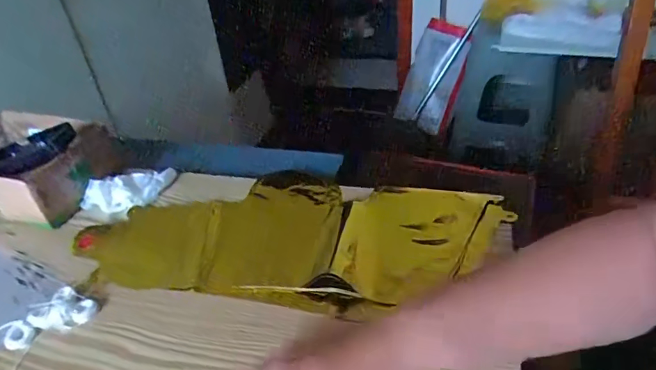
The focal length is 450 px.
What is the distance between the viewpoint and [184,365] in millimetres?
374

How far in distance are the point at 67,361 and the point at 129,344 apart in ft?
0.163

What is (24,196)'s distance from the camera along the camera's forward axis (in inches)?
20.01

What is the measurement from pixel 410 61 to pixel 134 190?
368 millimetres

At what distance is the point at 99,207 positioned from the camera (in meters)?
0.553

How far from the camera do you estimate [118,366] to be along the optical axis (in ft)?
1.245

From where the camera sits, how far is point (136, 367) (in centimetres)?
37.8

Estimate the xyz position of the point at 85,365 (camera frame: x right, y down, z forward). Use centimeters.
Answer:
(-20.1, 15.0, 38.4)

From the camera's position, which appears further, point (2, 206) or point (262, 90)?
point (2, 206)

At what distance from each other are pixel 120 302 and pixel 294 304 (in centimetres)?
16.7

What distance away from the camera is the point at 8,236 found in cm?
53.9

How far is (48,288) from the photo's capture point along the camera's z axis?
1.504ft

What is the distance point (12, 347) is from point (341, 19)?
39.2cm

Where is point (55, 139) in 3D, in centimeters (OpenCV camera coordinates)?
(-32.0, -5.3, 54.1)

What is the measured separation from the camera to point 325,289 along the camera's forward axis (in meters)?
0.415

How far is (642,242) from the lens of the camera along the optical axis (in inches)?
10.95

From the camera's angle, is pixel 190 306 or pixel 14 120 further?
pixel 14 120

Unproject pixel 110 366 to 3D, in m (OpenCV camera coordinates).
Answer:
(-0.179, 0.150, 0.380)

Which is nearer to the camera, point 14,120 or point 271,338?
point 271,338

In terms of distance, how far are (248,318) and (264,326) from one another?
1.8 cm

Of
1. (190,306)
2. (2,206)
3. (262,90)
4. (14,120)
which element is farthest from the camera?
(14,120)

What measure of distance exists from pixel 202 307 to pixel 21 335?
0.158 m

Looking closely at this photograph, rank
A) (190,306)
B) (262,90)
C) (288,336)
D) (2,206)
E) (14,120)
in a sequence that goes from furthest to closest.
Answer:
(14,120) > (2,206) > (262,90) > (190,306) > (288,336)
